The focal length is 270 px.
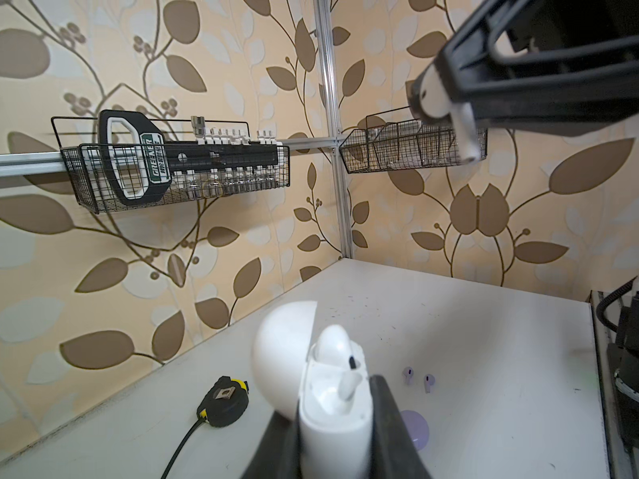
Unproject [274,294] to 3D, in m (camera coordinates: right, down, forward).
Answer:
(-0.138, 0.161, 0.844)

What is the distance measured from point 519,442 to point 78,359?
73.5 centimetres

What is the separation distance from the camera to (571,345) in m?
0.455

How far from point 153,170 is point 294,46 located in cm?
61.6

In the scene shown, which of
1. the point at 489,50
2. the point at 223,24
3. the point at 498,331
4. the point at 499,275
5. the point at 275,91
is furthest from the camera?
the point at 275,91

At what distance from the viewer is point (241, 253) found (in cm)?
75.6

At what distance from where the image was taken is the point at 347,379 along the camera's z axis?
0.075m

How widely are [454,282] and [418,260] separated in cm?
17.9

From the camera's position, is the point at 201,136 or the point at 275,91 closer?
the point at 201,136

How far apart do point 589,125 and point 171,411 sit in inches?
24.25

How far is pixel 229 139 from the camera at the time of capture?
52.7cm

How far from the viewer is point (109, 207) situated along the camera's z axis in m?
0.428

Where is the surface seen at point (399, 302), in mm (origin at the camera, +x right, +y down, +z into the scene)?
(208, 153, 679)

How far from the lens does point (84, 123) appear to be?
50.7cm

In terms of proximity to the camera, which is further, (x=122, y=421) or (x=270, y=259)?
(x=270, y=259)

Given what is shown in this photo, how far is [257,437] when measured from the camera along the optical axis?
0.406 m

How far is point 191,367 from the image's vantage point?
23.10 inches
